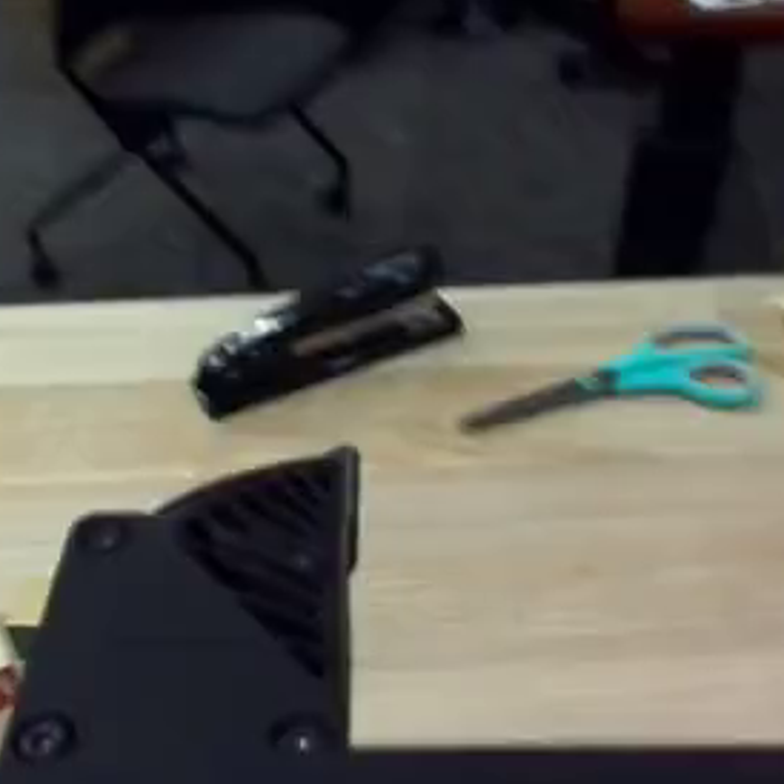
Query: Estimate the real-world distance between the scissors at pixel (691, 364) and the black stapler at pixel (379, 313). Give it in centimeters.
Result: Looks like 19.6 cm.
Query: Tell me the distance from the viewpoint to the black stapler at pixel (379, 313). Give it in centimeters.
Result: The camera is 67.3 cm from the black stapler at pixel (379, 313).
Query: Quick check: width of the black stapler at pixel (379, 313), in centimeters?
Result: Roughly 5.8 cm.
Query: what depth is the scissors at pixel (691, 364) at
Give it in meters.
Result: Its depth is about 0.629 m.
